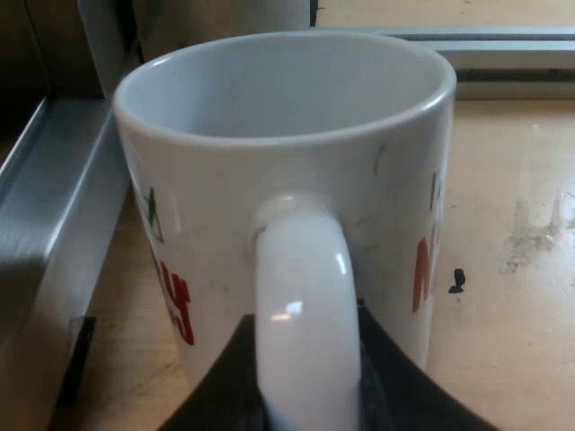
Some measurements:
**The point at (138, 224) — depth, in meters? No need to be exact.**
roughly 0.24 metres

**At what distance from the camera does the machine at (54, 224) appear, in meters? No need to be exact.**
roughly 0.17 metres

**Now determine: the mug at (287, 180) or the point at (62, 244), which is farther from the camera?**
the point at (62, 244)

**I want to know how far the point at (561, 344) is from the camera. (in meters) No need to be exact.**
roughly 0.20 metres

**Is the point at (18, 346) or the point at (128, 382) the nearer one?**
the point at (18, 346)

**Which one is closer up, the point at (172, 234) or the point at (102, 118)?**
the point at (172, 234)

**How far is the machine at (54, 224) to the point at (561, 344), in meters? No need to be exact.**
roughly 0.18 metres

